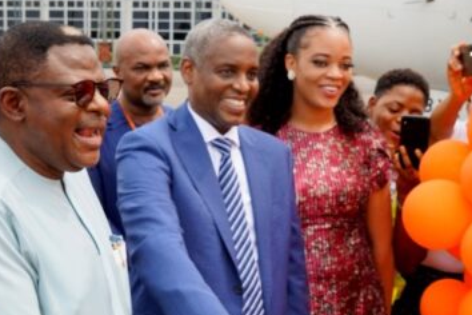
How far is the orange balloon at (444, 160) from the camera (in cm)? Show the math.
Opposite edges: (421, 160), (464, 160)
Real size ≈ 17.5 cm
Apparent size = 464 − 421 = 43 px
Focal length ≈ 720 px
Depth = focal length × real size / apparent size = 720 × 17.5 / 43 = 293.0 cm
